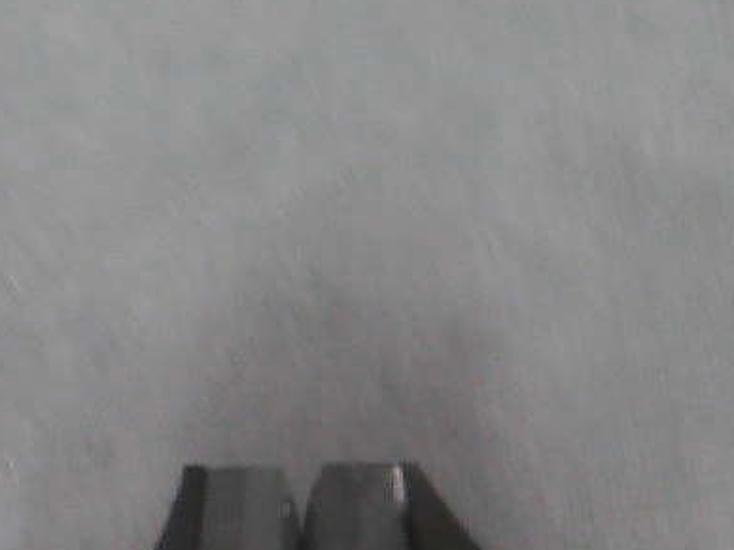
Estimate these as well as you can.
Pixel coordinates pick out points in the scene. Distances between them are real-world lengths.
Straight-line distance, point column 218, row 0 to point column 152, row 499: 17.2 cm.
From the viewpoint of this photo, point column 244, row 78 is 30.3 cm away.
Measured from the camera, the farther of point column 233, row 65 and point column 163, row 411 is point column 233, row 65.
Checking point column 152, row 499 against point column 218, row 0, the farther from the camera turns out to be point column 218, row 0.
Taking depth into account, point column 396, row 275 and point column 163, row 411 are 7.6 cm apart.
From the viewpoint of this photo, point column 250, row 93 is 30.1 cm away.
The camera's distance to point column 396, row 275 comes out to 27.1 cm.
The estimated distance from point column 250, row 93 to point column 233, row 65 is 1.3 cm.
